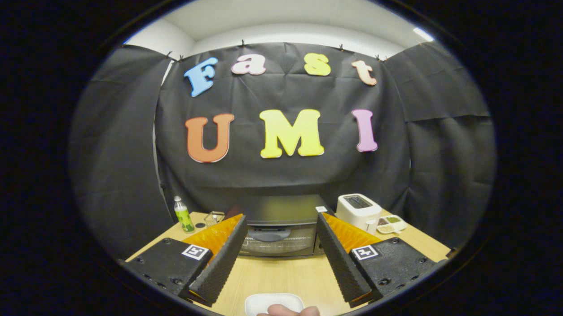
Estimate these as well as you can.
> How far into the scene is the toaster oven near column 280, row 229, counting from the camera? I need it in centimetres. Roughly is fine. Answer in JSON.
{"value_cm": 33}
> Could you estimate how far the spot at column 243, row 172 is from the camera? I need it in centimetres. Roughly is fine. Answer in JSON.
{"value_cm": 74}
> Quick sanity check: the spot at column 220, row 171 more than 30 centimeters out from the camera? Answer in JSON.
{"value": true}
> Which of these two is further from the camera: the spot at column 187, row 181, the spot at column 393, row 230? Answer in JSON.
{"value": "spot at column 187, row 181"}
> The spot at column 318, row 86 is how far from the camera? I need it in centimetres. Roughly is fine. Answer in JSON.
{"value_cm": 79}
> camera to the spot at column 400, row 168 distance pls
I need it in centimetres. Roughly is fine. Answer in JSON.
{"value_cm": 77}
> camera to the spot at column 190, row 169 distance pls
I need it in centimetres. Roughly is fine. Answer in JSON.
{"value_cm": 71}
